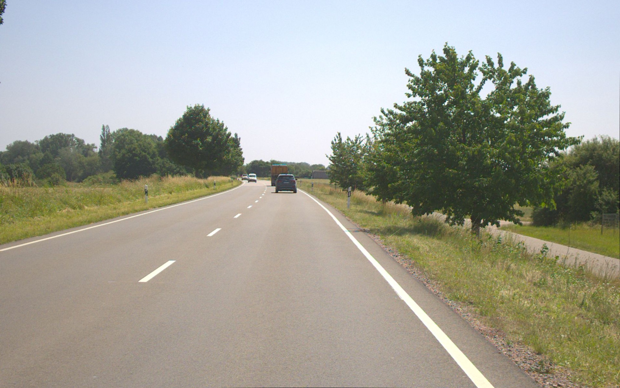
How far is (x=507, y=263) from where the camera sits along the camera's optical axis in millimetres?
20620

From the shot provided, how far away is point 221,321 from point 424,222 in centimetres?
2368

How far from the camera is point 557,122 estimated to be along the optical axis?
30967 millimetres

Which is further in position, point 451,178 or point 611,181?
point 611,181

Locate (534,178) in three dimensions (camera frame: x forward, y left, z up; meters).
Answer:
(30.24, -6.20, 0.31)

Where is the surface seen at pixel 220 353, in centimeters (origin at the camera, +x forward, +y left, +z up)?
(936, 74, -138)

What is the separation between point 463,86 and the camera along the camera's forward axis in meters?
31.7

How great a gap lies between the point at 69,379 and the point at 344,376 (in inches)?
80.9

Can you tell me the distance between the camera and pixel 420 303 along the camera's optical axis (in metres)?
13.2

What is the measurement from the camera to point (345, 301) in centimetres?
1345

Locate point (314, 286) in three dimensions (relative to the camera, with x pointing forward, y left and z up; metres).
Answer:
(15.08, -0.09, -1.31)

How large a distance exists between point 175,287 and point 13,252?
7249 mm

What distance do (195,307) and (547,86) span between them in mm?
22987

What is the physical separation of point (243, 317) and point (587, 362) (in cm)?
395

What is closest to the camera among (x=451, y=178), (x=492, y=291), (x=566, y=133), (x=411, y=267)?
(x=492, y=291)

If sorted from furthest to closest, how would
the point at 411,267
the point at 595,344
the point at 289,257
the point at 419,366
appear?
the point at 289,257 → the point at 411,267 → the point at 595,344 → the point at 419,366

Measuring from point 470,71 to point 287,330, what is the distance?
73.7 ft

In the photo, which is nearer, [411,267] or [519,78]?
[411,267]

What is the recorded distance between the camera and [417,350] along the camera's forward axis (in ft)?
32.1

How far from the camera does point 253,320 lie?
454 inches

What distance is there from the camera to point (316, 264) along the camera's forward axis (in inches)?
739

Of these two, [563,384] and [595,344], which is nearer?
[563,384]

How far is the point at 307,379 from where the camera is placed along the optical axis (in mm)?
8243
